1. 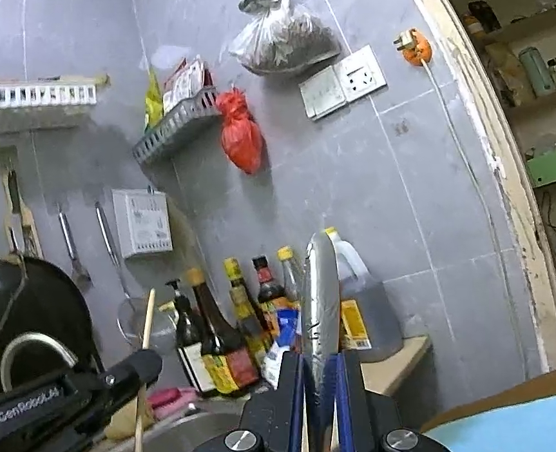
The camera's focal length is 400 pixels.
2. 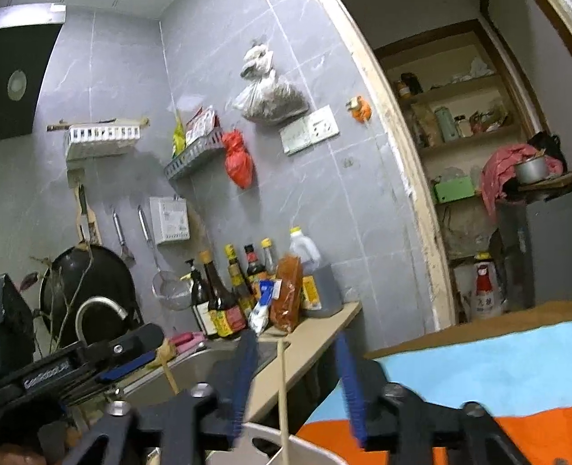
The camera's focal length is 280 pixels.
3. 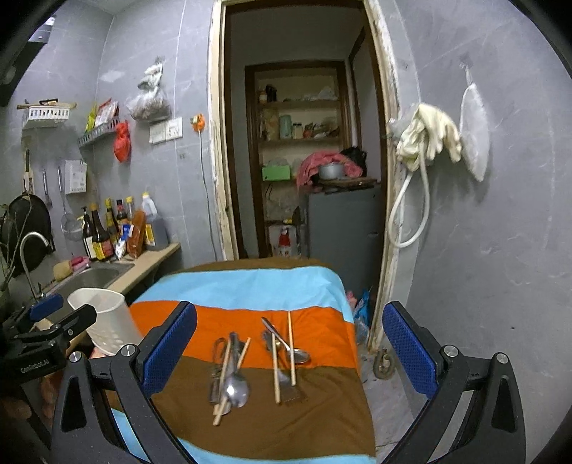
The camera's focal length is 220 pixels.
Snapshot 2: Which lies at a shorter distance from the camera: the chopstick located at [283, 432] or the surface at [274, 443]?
the chopstick located at [283, 432]

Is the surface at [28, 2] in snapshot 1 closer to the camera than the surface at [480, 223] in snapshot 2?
yes

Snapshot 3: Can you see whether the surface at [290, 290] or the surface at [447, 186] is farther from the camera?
the surface at [447, 186]

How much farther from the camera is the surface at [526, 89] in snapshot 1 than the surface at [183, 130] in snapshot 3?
779mm

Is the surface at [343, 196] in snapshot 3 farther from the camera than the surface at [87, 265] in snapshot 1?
yes

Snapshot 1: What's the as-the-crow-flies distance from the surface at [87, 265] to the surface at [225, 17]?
roughly 666mm

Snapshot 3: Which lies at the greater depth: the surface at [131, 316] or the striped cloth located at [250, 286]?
the striped cloth located at [250, 286]

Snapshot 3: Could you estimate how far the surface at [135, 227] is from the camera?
roughly 765mm

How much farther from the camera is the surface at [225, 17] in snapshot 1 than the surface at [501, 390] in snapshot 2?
669mm

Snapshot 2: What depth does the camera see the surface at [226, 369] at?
roughly 83mm

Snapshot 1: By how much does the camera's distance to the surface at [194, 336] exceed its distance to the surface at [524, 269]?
roughly 221mm

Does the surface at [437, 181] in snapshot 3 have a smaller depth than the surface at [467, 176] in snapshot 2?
yes

